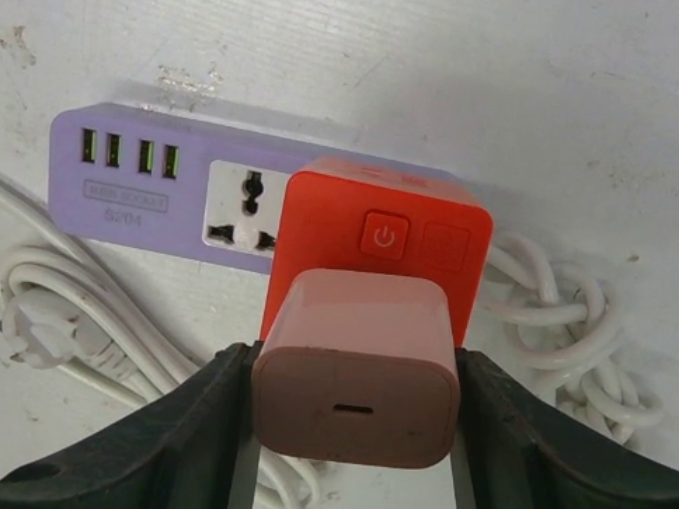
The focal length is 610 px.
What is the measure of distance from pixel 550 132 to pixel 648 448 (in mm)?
163

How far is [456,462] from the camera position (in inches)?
5.11

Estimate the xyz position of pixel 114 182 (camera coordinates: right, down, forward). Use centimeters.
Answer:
(-8.5, -2.7, 23.5)

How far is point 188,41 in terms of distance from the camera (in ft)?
0.81

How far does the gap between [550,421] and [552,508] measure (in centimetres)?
3.0

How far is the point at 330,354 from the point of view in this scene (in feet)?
0.38

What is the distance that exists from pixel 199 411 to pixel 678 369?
0.25 m

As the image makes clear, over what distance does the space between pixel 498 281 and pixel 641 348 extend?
0.248 feet

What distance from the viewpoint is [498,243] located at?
10.09 inches

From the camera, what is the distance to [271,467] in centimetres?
27.1

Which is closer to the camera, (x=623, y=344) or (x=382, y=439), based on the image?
(x=382, y=439)

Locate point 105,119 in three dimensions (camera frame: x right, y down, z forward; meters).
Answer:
(-0.085, -0.049, 0.228)

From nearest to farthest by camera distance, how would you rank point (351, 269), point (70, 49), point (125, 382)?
1. point (351, 269)
2. point (70, 49)
3. point (125, 382)

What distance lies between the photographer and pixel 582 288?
9.75 inches

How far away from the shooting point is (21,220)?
27.7cm

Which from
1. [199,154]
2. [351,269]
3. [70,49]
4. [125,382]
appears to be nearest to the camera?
[351,269]

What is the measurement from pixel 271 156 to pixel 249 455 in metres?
0.13

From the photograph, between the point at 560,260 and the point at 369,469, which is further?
the point at 369,469

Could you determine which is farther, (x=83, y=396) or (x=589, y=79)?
(x=83, y=396)

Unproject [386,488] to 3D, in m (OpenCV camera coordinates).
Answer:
(0.024, 0.119, 0.304)

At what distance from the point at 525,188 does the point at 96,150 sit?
6.72 inches

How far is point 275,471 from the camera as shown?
0.891 ft

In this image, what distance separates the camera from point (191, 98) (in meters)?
0.25
